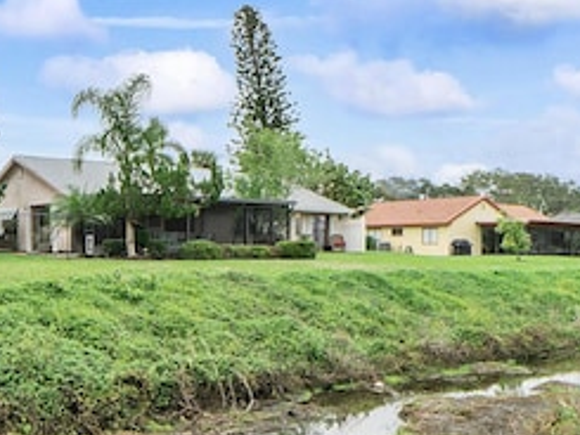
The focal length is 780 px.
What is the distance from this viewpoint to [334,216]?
4507 cm

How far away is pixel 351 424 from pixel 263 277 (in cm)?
627

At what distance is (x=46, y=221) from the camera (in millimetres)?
32719

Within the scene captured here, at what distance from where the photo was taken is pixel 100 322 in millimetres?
12222

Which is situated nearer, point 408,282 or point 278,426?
point 278,426

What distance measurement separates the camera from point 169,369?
459 inches

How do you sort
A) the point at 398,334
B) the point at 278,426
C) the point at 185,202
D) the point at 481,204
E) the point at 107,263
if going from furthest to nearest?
the point at 481,204
the point at 185,202
the point at 107,263
the point at 398,334
the point at 278,426

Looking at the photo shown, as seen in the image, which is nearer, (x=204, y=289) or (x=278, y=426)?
(x=278, y=426)

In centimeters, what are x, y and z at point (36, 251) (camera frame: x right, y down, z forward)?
(-1106, 152, 3265)

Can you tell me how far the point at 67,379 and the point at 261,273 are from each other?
887 centimetres

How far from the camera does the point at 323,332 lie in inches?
615

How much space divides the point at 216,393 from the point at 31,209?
77.7 ft

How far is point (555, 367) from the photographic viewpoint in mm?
17922

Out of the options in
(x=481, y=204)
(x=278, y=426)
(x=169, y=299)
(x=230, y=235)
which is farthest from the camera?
(x=481, y=204)

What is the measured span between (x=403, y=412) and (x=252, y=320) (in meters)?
3.52

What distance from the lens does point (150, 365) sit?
37.7 ft

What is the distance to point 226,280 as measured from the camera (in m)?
16.5

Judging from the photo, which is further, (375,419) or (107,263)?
(107,263)

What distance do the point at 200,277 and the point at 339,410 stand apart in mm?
4683

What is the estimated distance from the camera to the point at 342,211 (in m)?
44.2

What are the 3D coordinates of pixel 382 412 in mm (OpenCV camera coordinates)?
(1357, 3061, 12748)

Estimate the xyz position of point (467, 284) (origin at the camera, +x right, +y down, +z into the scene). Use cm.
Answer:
(445, 178, 2185)

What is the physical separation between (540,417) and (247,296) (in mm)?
6403
